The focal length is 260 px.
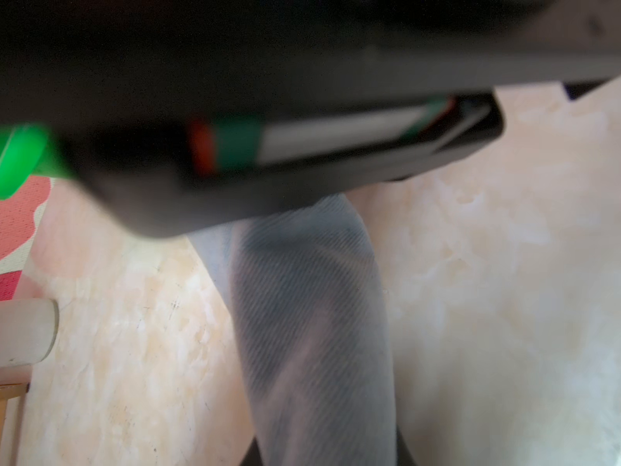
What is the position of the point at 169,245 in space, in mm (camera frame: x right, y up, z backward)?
(-113, -9, -219)

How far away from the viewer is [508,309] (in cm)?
9.7

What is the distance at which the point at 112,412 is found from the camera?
0.740 ft

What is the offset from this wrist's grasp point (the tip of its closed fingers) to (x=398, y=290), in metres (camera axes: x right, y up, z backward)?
(0.036, 0.024, -0.023)

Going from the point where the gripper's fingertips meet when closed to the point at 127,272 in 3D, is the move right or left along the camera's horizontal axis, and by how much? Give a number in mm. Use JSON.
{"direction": "left", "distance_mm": 170}

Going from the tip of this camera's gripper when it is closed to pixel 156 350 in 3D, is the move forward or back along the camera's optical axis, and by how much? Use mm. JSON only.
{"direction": "forward", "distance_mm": 111}

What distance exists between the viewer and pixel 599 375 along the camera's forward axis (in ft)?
0.269

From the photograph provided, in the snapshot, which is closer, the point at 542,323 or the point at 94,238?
the point at 542,323

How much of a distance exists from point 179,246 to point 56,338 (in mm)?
220

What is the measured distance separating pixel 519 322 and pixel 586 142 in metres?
0.068

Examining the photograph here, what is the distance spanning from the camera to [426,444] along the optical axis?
105 mm

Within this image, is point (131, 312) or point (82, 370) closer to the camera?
point (131, 312)

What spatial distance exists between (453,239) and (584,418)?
6.8 cm

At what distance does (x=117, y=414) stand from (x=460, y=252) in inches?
10.98

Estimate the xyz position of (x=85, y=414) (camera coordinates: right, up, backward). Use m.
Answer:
(-0.199, -0.152, -0.247)

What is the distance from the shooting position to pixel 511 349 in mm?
95

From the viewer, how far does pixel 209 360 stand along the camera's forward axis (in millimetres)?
176

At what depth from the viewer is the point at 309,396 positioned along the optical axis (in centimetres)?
6.4

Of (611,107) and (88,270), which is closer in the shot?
(611,107)

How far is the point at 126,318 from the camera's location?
0.775ft

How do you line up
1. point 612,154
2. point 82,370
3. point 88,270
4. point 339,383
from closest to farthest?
point 339,383 → point 612,154 → point 82,370 → point 88,270

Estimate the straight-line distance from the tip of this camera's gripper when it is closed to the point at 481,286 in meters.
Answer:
0.071

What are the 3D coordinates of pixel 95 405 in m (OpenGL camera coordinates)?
(-0.187, -0.141, -0.240)

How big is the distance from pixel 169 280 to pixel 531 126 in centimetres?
24.2

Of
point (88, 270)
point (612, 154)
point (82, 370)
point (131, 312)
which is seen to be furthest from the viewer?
point (88, 270)

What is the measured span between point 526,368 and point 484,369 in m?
0.014

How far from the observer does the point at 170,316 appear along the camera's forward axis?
0.205m
